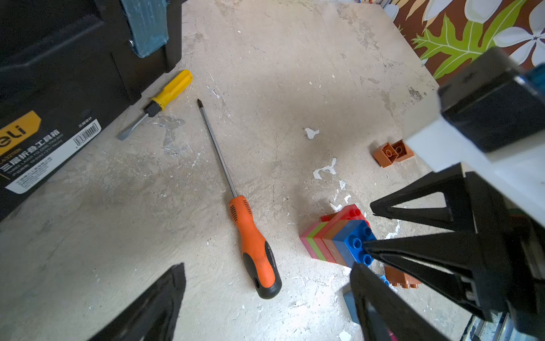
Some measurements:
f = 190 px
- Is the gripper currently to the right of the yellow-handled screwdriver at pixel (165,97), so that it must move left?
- Yes
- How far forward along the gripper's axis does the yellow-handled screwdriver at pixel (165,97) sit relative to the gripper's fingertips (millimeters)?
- 199 millimeters
